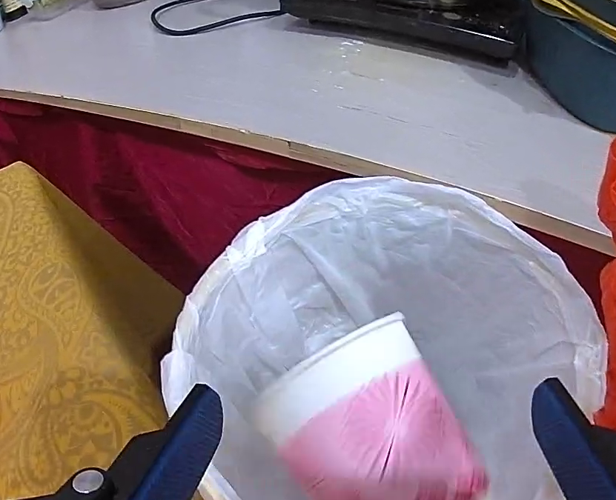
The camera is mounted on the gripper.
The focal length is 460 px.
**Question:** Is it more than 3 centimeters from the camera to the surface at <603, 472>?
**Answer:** yes

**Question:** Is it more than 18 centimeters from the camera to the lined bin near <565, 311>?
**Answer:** yes

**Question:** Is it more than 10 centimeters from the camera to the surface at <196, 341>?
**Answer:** yes

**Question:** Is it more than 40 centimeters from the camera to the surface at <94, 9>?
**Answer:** yes

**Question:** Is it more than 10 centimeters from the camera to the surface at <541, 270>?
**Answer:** yes

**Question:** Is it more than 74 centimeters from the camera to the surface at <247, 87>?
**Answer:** no

